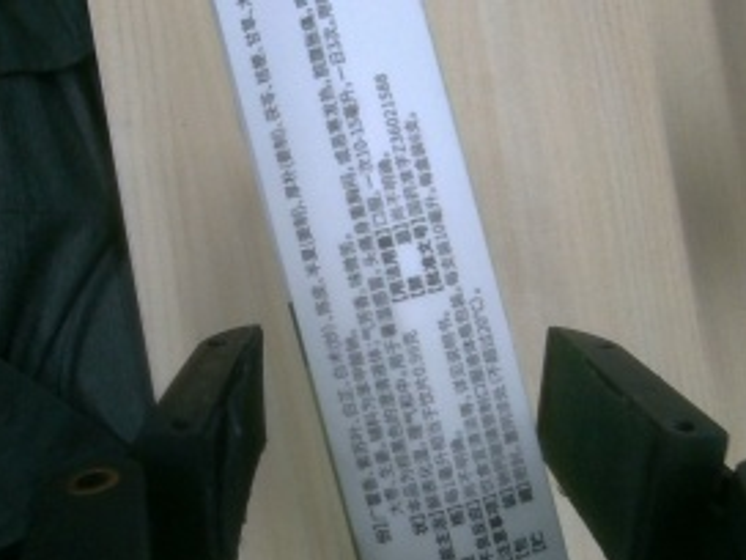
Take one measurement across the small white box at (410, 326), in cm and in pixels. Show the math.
Physical size ≈ 2.7 cm
Edge pixels: (306, 354), (499, 303)
Apparent size = √((499 - 306)² + (354 - 303)²) = 200 px
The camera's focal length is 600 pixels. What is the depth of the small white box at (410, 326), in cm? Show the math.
Depth = focal length · physical size / apparent size = 600 · 2.7 / 200 = 8.1 cm
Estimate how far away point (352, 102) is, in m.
0.078
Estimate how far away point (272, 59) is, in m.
0.078
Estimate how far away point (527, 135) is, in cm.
17.3
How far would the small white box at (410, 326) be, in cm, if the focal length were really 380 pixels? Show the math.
Depth = focal length · physical size / apparent size = 380 · 2.7 / 200 = 5.1 cm
